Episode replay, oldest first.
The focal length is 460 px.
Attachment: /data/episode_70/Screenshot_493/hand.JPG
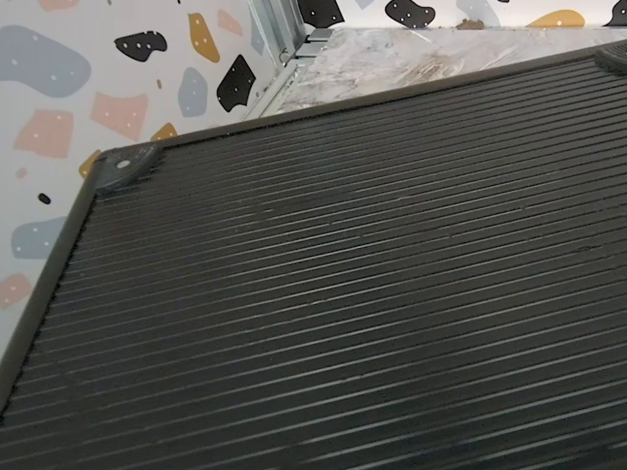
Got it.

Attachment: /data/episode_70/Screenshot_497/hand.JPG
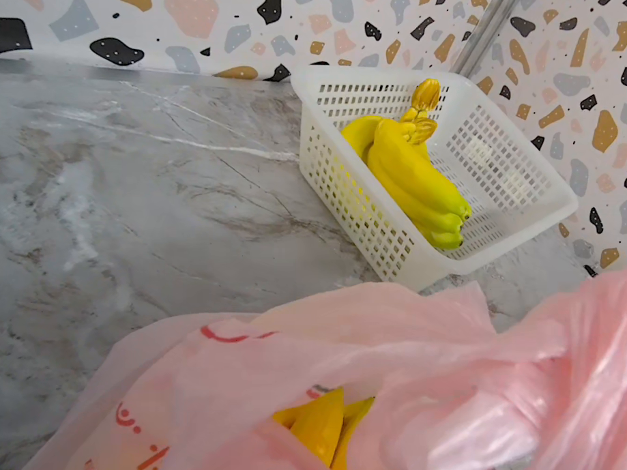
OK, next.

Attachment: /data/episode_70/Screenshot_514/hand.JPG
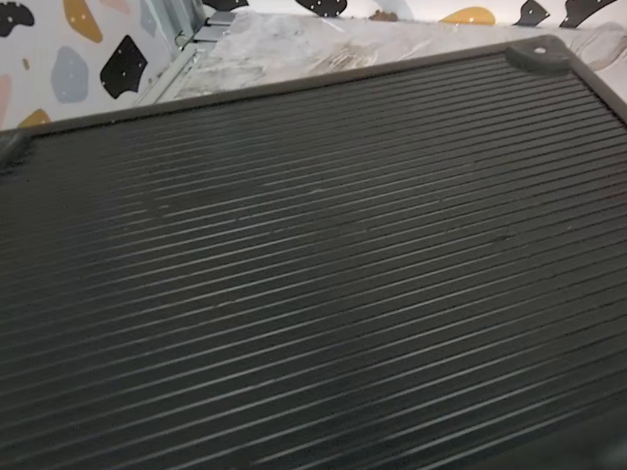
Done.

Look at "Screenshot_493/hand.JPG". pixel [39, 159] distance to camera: 13.2in
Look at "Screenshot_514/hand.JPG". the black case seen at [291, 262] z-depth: 6.3in
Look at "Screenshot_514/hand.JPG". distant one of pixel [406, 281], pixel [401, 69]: pixel [401, 69]
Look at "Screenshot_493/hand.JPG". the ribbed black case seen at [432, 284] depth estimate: 5.8in
